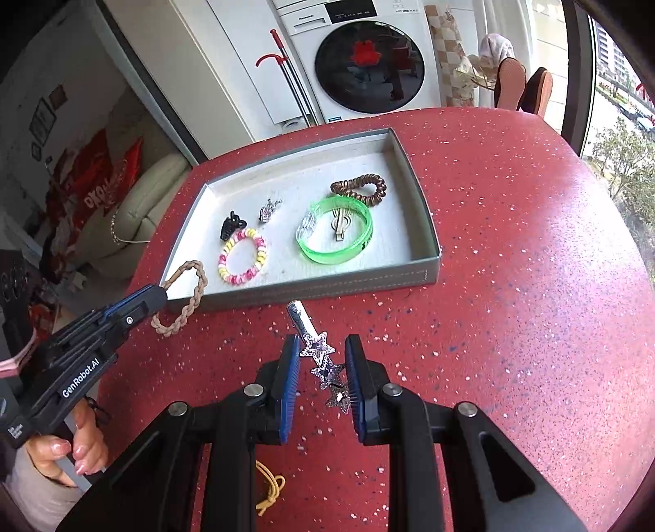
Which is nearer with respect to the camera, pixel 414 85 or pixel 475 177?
pixel 475 177

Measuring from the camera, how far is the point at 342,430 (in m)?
0.158

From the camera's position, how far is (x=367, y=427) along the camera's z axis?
0.203ft

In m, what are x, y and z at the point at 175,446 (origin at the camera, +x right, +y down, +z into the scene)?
(-0.038, 0.043, 0.047)

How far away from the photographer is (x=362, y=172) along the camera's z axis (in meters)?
0.289

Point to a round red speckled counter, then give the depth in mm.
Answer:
(512, 246), 182 mm

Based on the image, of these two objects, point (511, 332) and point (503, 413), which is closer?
point (503, 413)

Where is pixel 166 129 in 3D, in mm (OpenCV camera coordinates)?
(-717, -698, 849)

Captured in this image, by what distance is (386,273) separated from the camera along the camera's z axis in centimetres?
18.0

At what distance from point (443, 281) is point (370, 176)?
0.133m

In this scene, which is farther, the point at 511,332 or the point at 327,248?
the point at 327,248

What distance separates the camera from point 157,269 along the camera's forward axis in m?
0.347

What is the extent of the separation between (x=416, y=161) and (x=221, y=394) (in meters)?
0.339

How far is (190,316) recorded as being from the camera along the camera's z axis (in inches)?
10.38

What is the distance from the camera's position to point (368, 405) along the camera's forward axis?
67 millimetres

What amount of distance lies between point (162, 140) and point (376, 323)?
1.465 m

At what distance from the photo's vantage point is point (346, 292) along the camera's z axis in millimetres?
208

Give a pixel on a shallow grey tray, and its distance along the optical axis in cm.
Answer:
[351, 282], 19.3 cm

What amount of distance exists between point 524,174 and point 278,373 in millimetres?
339
